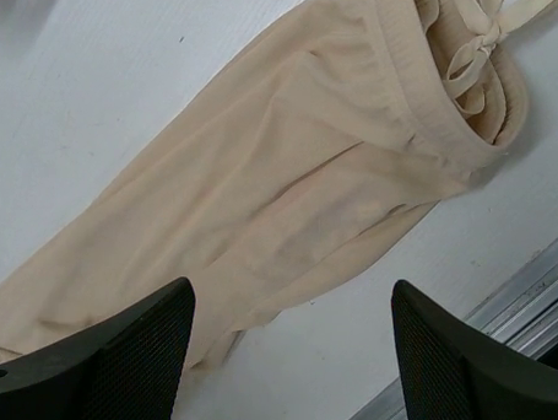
camera range to point (145, 323) = 109 mm.
farther object (point (340, 291) | point (42, 297)) = Point (42, 297).
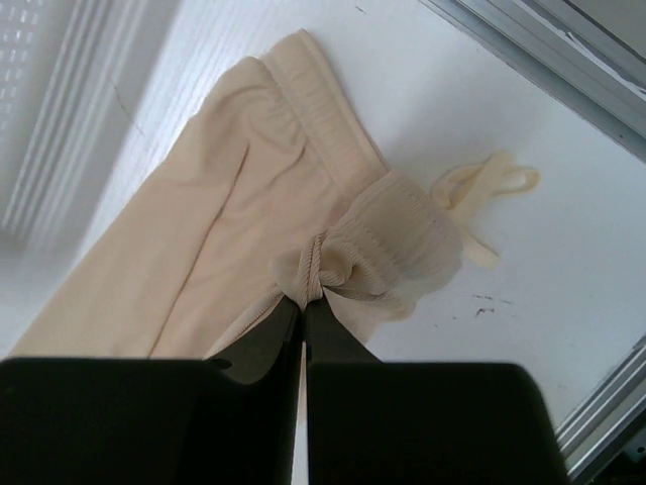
camera range to point (111, 197) = 265 mm.
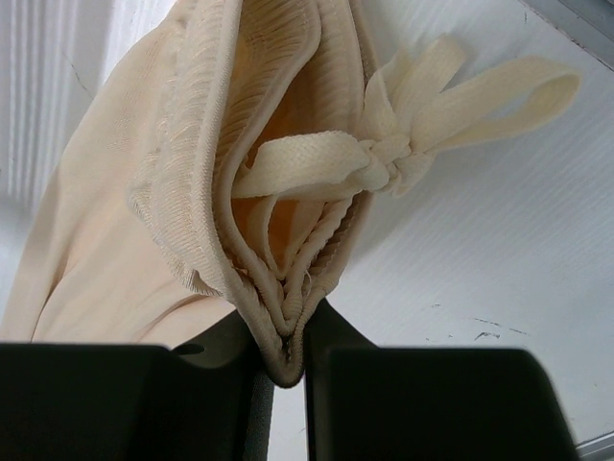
camera range to point (489, 230) = 204 mm.
